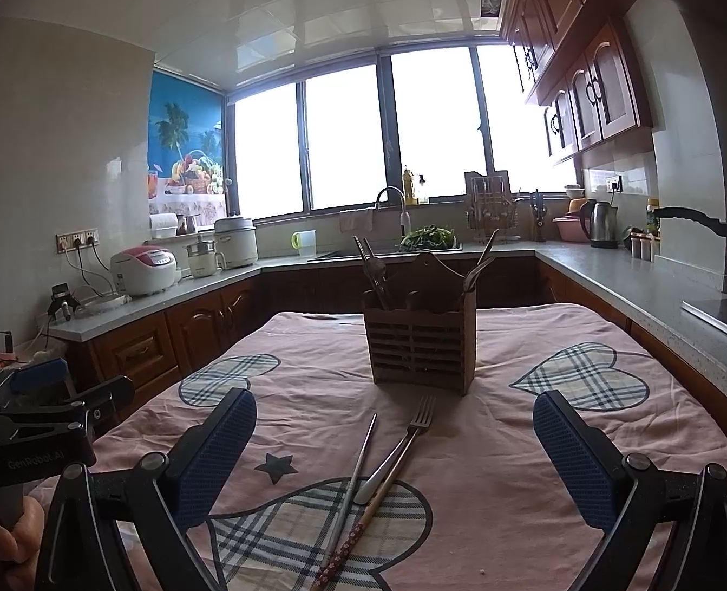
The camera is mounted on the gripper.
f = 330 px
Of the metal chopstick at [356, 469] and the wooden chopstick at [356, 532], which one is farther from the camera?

The metal chopstick is deeper.

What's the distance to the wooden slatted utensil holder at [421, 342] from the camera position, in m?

Roughly 0.436 m from the viewpoint.

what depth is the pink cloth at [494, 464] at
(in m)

About 0.273 m from the camera.

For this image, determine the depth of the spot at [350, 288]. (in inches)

Roughly 65.8 in from the viewpoint.

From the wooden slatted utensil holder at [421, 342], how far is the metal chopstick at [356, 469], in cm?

They're about 19.5 cm apart.

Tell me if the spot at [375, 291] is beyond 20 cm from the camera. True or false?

True

